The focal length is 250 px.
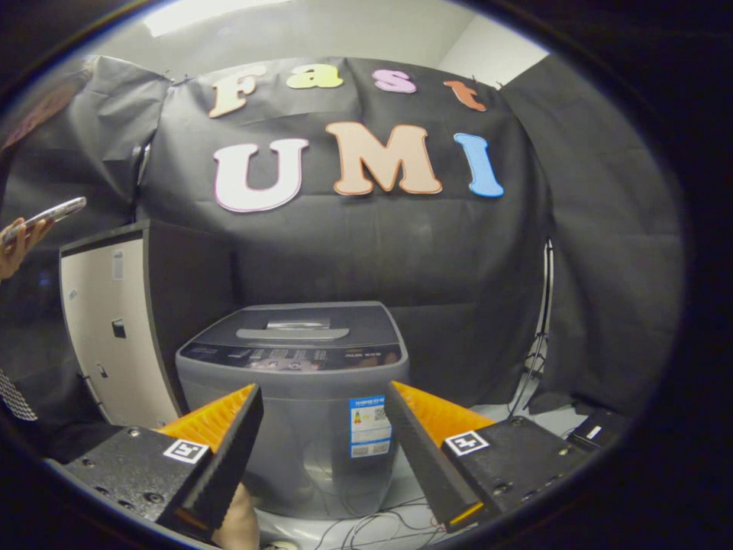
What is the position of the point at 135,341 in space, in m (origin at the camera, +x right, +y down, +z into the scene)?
(-0.341, 0.114, 0.242)

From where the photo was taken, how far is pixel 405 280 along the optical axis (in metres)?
0.637

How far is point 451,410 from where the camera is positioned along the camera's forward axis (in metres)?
0.101

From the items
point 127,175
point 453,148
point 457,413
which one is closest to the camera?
point 457,413

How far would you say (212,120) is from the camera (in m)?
0.540

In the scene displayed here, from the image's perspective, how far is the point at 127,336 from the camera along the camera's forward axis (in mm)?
241

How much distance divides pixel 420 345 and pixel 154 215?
0.852 m

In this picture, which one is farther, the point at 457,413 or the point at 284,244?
the point at 284,244

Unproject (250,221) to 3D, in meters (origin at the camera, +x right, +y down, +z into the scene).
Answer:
(-0.288, -0.158, 0.570)

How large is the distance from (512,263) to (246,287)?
765 millimetres

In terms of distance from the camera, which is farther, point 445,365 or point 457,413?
point 445,365

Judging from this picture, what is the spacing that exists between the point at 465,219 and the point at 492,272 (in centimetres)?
18.8

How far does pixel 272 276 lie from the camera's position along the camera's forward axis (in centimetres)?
58.7

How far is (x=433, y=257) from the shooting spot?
0.646 meters

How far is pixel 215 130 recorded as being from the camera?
1.791 ft

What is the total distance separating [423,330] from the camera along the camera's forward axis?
647 millimetres

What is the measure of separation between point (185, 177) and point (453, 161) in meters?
0.779
